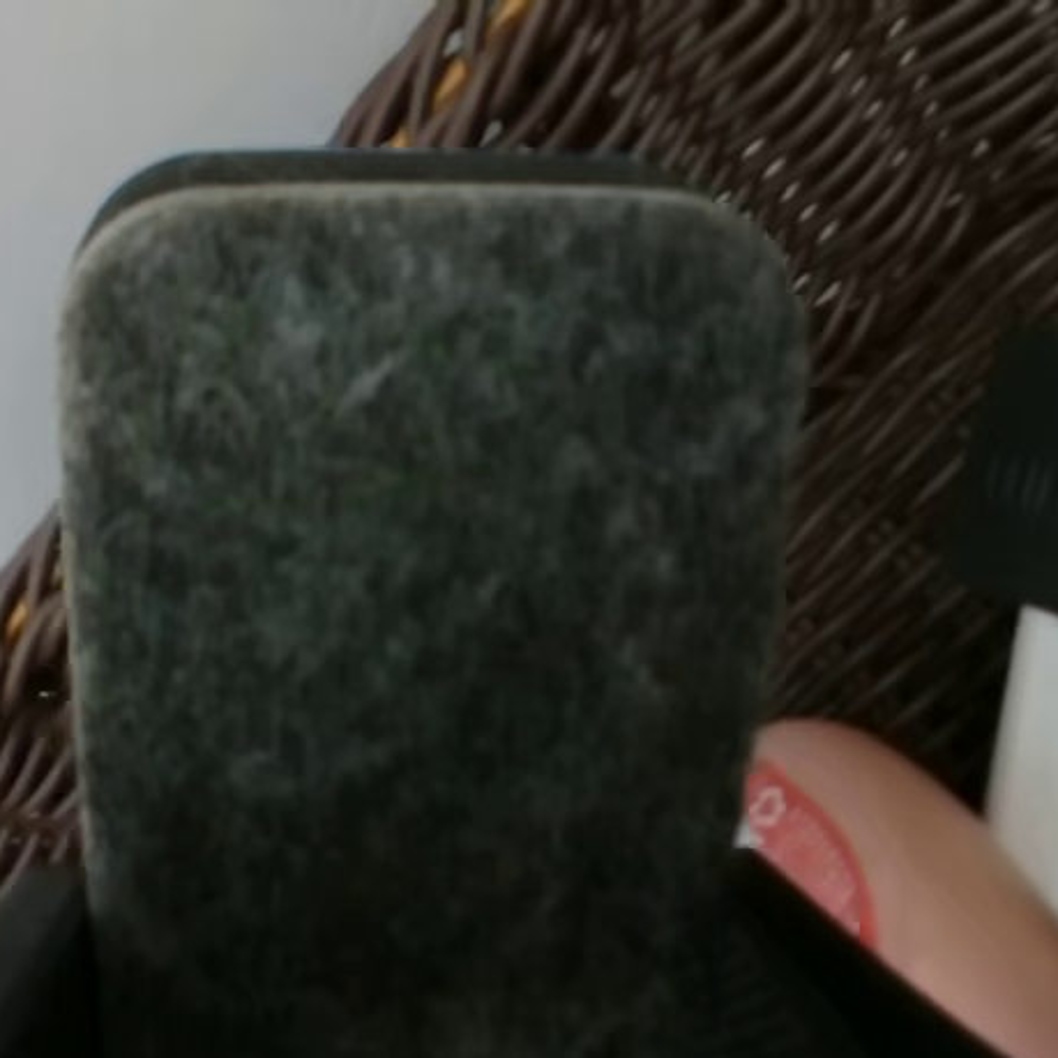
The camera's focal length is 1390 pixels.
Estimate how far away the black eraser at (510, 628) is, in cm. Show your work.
True size ≈ 5.2 cm
Edge pixels: (70, 628), (775, 628)
Size in the image = 775 - 70 = 705 px
Depth = focal length · true size / size in the image = 1390 · 5.2 / 705 = 10.3 cm
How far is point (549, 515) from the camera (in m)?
0.099
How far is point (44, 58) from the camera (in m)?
0.197
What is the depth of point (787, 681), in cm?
23.0
